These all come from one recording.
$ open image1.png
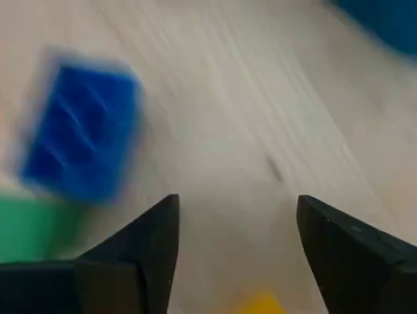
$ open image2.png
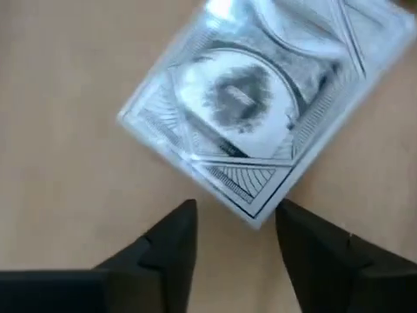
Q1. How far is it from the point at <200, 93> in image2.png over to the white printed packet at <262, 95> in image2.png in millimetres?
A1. 22

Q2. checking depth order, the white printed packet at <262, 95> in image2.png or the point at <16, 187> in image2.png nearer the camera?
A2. white printed packet at <262, 95> in image2.png

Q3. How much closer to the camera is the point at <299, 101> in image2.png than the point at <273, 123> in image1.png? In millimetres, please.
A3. 25

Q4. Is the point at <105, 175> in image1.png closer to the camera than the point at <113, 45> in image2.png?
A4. Yep

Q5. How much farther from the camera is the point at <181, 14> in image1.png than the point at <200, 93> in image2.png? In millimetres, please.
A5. 32

